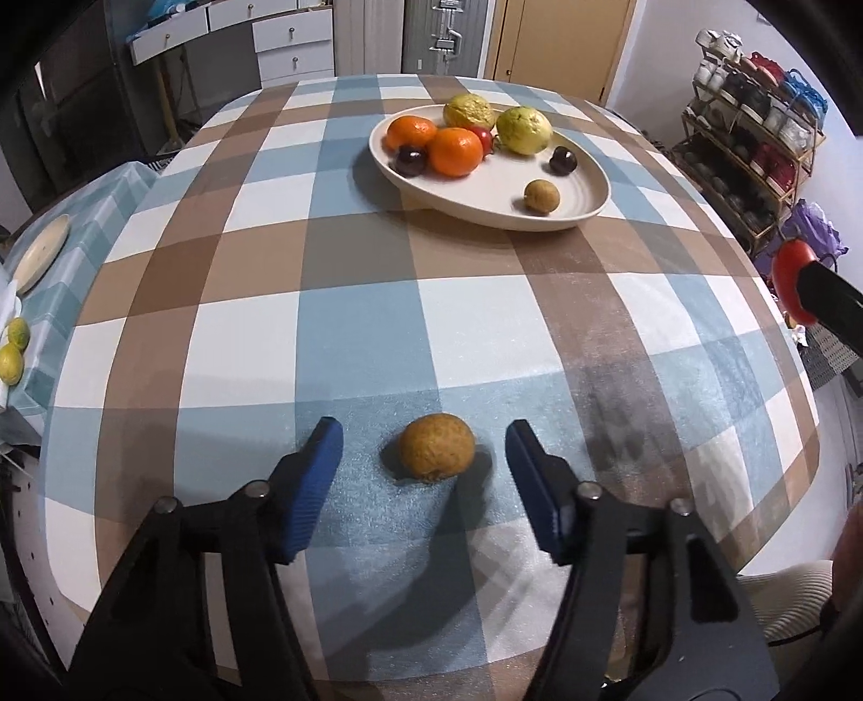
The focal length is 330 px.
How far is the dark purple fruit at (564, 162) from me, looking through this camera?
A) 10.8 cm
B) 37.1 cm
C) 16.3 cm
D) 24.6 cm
D) 24.6 cm
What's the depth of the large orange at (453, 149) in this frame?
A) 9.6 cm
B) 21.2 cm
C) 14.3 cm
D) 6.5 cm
B) 21.2 cm
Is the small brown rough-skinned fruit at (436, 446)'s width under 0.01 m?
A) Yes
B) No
B) No
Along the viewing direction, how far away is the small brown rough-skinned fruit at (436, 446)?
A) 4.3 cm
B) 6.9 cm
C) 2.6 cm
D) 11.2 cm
D) 11.2 cm
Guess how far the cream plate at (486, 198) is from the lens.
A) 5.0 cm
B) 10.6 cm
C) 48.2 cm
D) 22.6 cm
D) 22.6 cm
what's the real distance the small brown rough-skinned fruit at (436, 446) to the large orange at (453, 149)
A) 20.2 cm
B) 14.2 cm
A) 20.2 cm
